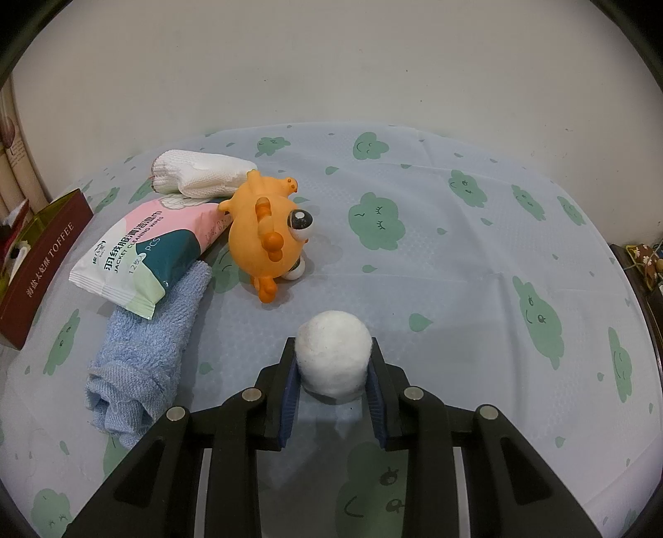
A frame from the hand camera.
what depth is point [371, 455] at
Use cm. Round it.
9 centimeters
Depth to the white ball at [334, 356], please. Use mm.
91 millimeters
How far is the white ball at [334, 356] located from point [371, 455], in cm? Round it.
5 centimeters
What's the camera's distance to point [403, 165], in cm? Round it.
25 centimeters
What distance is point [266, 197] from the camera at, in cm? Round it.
13 centimeters
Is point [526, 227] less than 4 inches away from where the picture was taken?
no
